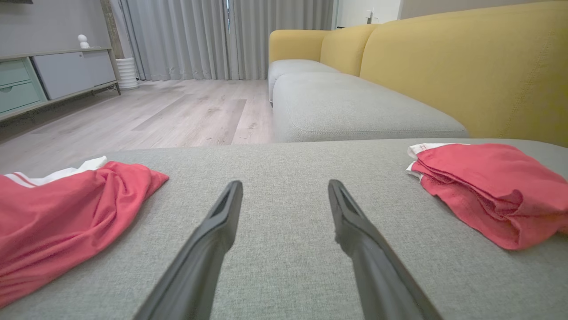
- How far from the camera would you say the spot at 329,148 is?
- Depth: 384 millimetres.
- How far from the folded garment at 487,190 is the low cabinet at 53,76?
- The distance is about 2529 millimetres.
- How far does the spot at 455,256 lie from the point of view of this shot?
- Its depth is about 182 millimetres.
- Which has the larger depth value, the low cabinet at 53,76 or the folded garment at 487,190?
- The low cabinet is further away.
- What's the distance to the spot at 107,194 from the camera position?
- The spot at 107,194 sits about 211 millimetres away.
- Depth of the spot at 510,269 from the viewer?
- 172 millimetres or so.
